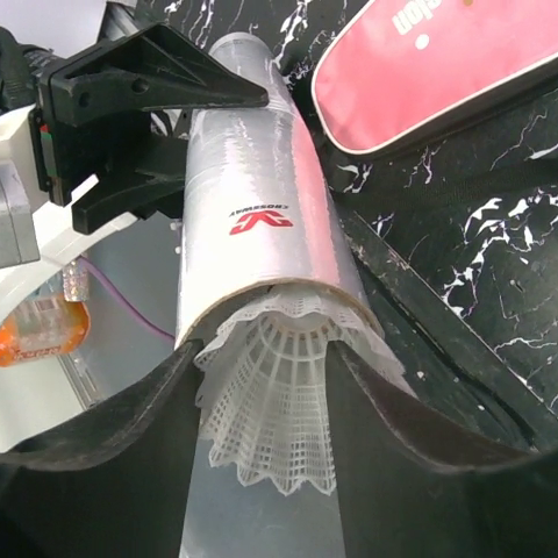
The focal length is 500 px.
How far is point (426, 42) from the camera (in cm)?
36.0
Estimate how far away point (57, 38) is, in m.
0.644
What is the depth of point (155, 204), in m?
0.453
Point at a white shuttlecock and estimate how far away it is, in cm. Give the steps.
Pixel: (263, 392)
Edge pixels: (233, 461), (354, 311)
Apparent size = √((354 - 233)² + (461 - 311)²) = 193 px
Physical size ≈ 6.1 cm
Depth = focal length · physical size / apparent size = 500 · 6.1 / 193 = 15.8 cm
